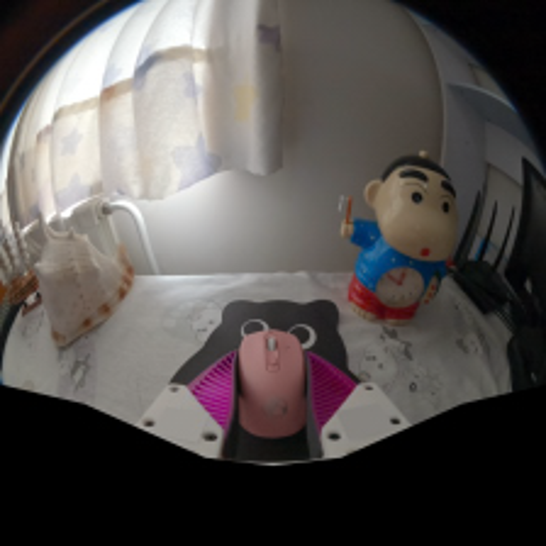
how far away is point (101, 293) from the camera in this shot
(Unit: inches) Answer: Point (101, 293) sits about 9.7 in away.
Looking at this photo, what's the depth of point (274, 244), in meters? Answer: 0.576 m.
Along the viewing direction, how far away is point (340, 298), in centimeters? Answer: Point (340, 298) sits about 30.3 cm away.
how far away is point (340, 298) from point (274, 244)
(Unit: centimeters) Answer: 31.0 cm
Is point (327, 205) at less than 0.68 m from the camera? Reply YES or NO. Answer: YES.
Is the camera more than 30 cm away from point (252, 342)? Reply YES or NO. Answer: NO.
